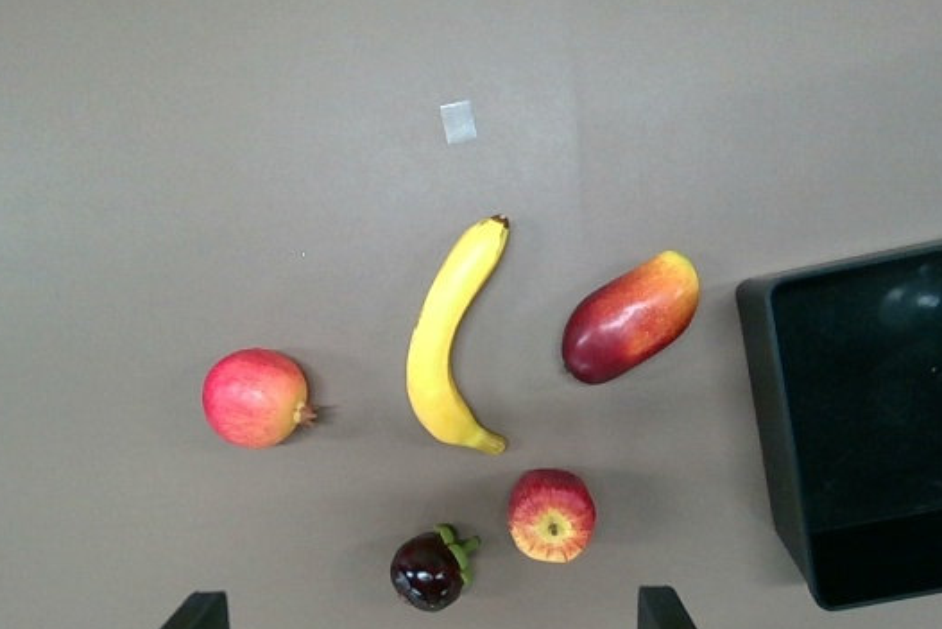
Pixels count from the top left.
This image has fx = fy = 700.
- Could you estimate how far the apple is from the camera? Give it in inches. Just the number.
= 20
- Does the apple have a width larger than 5 inches? Write 1 for yes and 0 for no.
= 0
- distance the apple near (x=548, y=516) and the banana near (x=432, y=341)
Give it in inches. Just the number.
= 6
